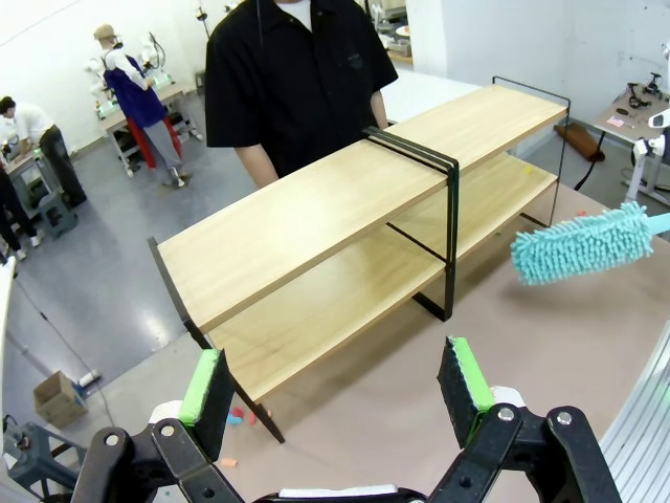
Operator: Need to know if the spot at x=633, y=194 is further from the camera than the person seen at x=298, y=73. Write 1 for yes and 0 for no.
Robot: 1
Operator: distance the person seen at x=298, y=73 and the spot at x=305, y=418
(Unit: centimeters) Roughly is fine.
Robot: 67 cm.
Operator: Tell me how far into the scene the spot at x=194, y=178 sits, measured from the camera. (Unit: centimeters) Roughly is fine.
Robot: 312 cm.
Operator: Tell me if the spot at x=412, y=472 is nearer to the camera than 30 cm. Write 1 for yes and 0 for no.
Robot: 0
